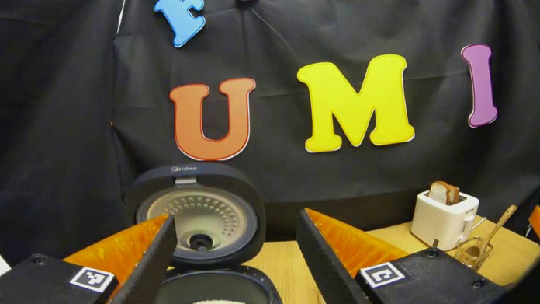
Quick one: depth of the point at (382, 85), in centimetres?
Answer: 61.3 centimetres
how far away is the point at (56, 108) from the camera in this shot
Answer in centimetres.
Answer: 61.3 centimetres
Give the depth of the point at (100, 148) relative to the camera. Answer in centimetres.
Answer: 76.4 centimetres
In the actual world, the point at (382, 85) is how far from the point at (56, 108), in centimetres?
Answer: 107.3 centimetres
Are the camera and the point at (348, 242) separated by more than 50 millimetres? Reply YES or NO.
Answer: YES
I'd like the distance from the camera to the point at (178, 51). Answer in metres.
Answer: 0.774 metres
